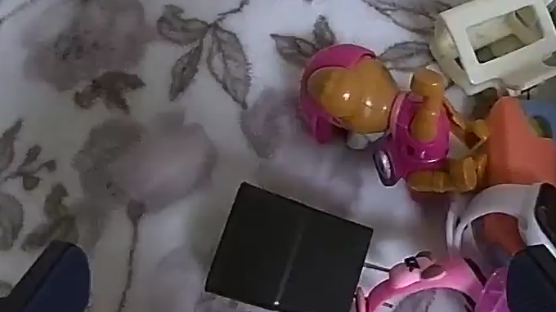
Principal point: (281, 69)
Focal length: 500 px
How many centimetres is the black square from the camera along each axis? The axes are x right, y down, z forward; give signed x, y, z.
-0.1, 5.5, 16.6

